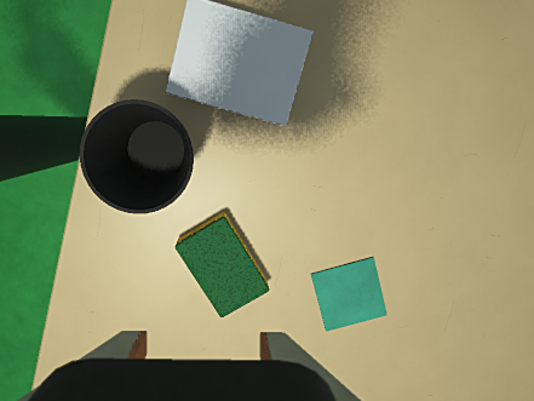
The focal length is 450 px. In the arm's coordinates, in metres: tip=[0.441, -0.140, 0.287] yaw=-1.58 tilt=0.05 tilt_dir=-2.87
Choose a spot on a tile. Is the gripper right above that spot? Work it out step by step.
Tile: pixel (349, 293)
Spot straight below the gripper: (216, 205)
Gap right in the picture ≈ 0.138 m
Gap up in the picture ≈ -0.092 m
Picture right, in the arm's axes = (cos(yaw), sin(yaw)) = (cos(-1.58), sin(-1.58)) = (-0.009, -1.000)
Picture up, in the arm's axes = (-sin(yaw), cos(yaw)) = (1.000, -0.009)
Move = gap right × picture right + gap up × picture up = 0.138 × (-0.009, -1.000) + (-0.092) × (1.000, -0.009) = (-0.093, -0.137) m
Goal = tip + move = (0.441, -0.140) + (-0.093, -0.137) = (0.348, -0.277) m
Distance to move = √((-0.093)² + (-0.137)²) = 0.166 m
Lined up (within 0.02 m)? 0.166 ≥ 0.02, so no
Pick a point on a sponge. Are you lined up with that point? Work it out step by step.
Sponge: pixel (222, 264)
Spot straight below the gripper: (216, 205)
Gap right in the picture ≈ 0.005 m
Gap up in the picture ≈ -0.053 m
Picture right, in the arm's axes = (cos(yaw), sin(yaw)) = (cos(-1.58), sin(-1.58)) = (-0.009, -1.000)
Picture up, in the arm's axes = (-sin(yaw), cos(yaw)) = (1.000, -0.009)
Move = gap right × picture right + gap up × picture up = 0.005 × (-0.009, -1.000) + (-0.053) × (1.000, -0.009) = (-0.053, -0.005) m
Goal = tip + move = (0.441, -0.140) + (-0.053, -0.005) = (0.388, -0.145) m
Distance to move = √((-0.053)² + (-0.005)²) = 0.053 m
Lined up (within 0.02 m)? 0.053 ≥ 0.02, so no
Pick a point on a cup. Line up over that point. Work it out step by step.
Cup: pixel (136, 156)
Spot straight below the gripper: (216, 205)
Gap right in the picture ≈ -0.078 m
Gap up in the picture ≈ 0.047 m
Picture right, in the arm's axes = (cos(yaw), sin(yaw)) = (cos(-1.58), sin(-1.58)) = (-0.009, -1.000)
Picture up, in the arm's axes = (-sin(yaw), cos(yaw)) = (1.000, -0.009)
Move = gap right × picture right + gap up × picture up = -0.078 × (-0.009, -1.000) + 0.047 × (1.000, -0.009) = (0.048, 0.078) m
Goal = tip + move = (0.441, -0.140) + (0.048, 0.078) = (0.489, -0.062) m
Distance to move = √(0.048² + 0.078²) = 0.092 m
Lined up before the move (within 0.02 m)? 0.092 ≥ 0.02, so no
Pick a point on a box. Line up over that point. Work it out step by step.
Box: pixel (237, 61)
Spot straight below the gripper: (216, 205)
Gap right in the picture ≈ 0.019 m
Gap up in the picture ≈ 0.134 m
Picture right, in the arm's axes = (cos(yaw), sin(yaw)) = (cos(-1.58), sin(-1.58)) = (-0.009, -1.000)
Picture up, in the arm's axes = (-sin(yaw), cos(yaw)) = (1.000, -0.009)
Move = gap right × picture right + gap up × picture up = 0.019 × (-0.009, -1.000) + 0.134 × (1.000, -0.009) = (0.134, -0.020) m
Goal = tip + move = (0.441, -0.140) + (0.134, -0.020) = (0.575, -0.160) m
Distance to move = √(0.134² + (-0.020)²) = 0.135 m
Lined up before the move (within 0.02 m)? 0.135 ≥ 0.02, so no
